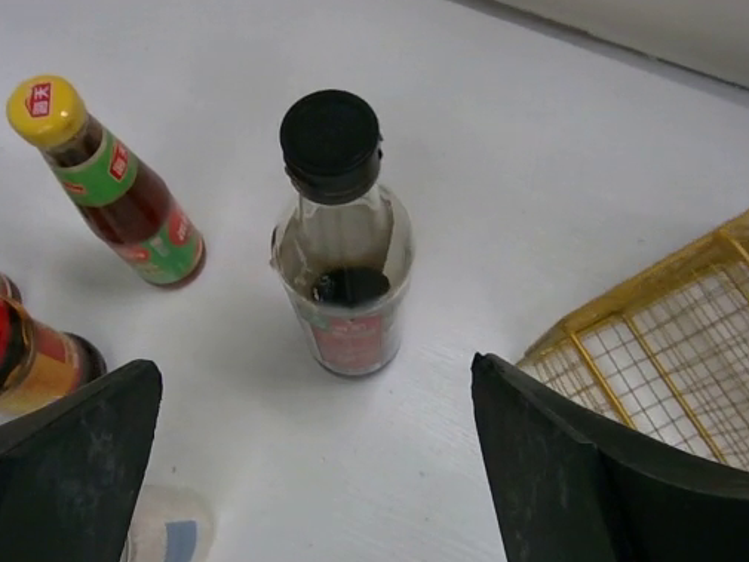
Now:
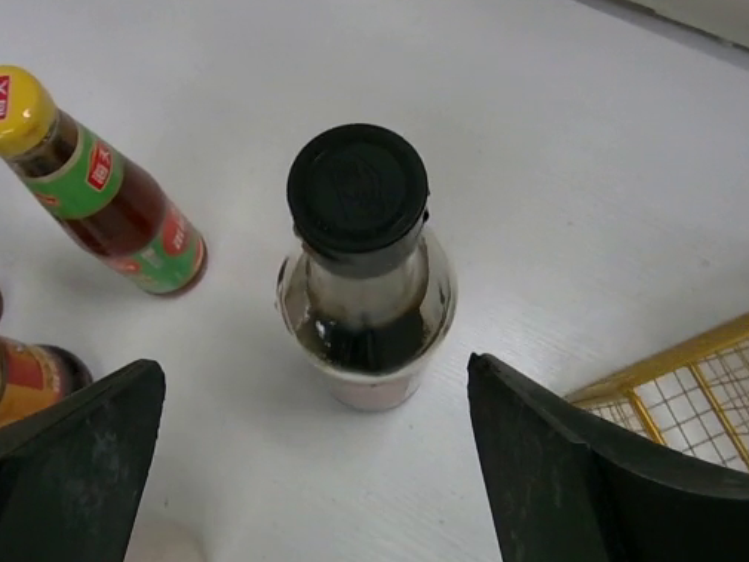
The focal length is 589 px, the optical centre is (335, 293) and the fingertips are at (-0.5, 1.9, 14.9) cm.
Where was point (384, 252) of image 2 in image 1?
[352, 174]
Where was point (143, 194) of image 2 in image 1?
[153, 189]
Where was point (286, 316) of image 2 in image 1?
[281, 271]
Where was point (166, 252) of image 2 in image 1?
[172, 242]
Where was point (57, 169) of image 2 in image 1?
[85, 161]
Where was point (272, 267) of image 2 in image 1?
[264, 247]
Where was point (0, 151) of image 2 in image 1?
[40, 144]
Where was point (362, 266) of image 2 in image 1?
[336, 190]
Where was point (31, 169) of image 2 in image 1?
[63, 160]
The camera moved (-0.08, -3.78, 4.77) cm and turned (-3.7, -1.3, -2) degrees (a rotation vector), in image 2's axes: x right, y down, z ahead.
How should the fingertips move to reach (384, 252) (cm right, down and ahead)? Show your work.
Match in image 1: (352, 174)
Lens distortion: small
Without the rotation = (352, 174) rotated by (3.7, 1.3, 2) degrees = (371, 135)
Disparity in y = 135 - 252 = -117 px
Pixels from centre = 135 - 293 = -158 px
Depth = (focal length * move down - pixels from centre * move ahead) / disparity = (589 * (-3.78) - (-158) * 4.77) / (-117) = (-2226.42 - (-753.66)) / (-117) = -1472.76 / (-117) = 12.6 cm
Right of the camera = (x - centre x) * depth / focal length = (384 - 335) * 12.6 / 589 = 1.0 cm
Down from the camera = (y - centre y) * depth / focal length = (252 - 293) * 12.6 / 589 = -0.9 cm
Offset = (right, down, depth) - fingertips = (1.0, -0.9, 12.6) - (-0.5, 1.9, 14.9) = (1.5, -2.8, -2.3) cm
Between the fingers? no
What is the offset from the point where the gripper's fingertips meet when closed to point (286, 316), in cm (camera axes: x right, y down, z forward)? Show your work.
Match in image 1: (281, 271)
Lens distortion: small
Without the rotation = (281, 271) rotated by (3.7, 1.3, 2) degrees = (296, 231)
Disparity in y = 231 - 316 = -85 px
Pixels from centre = 231 - 293 = -62 px
Depth = (focal length * move down - pixels from centre * move ahead) / disparity = (589 * (-3.78) - (-62) * 4.77) / (-85) = (-2226.42 - (-295.74)) / (-85) = -1930.68 / (-85) = 22.7 cm
Right of the camera = (x - centre x) * depth / focal length = (286 - 335) * 22.7 / 589 = -1.9 cm
Down from the camera = (y - centre y) * depth / focal length = (316 - 293) * 22.7 / 589 = 0.9 cm
Offset = (right, down, depth) - fingertips = (-1.9, 0.9, 22.7) - (-0.5, 1.9, 14.9) = (-1.4, -1.0, 7.8) cm
Between the fingers? no
